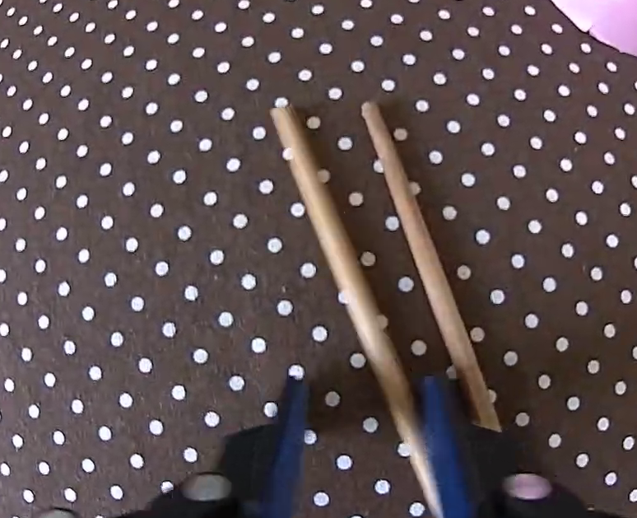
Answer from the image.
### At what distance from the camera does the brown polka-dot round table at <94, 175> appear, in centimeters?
Approximately 13.9 centimeters.

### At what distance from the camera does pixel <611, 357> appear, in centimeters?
Approximately 12.1 centimeters.

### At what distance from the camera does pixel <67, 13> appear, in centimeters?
Approximately 15.4 centimeters.

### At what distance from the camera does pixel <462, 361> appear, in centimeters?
Approximately 11.9 centimeters.

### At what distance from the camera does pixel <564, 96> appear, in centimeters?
Approximately 13.8 centimeters.

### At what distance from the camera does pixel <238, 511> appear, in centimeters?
Approximately 7.4 centimeters.

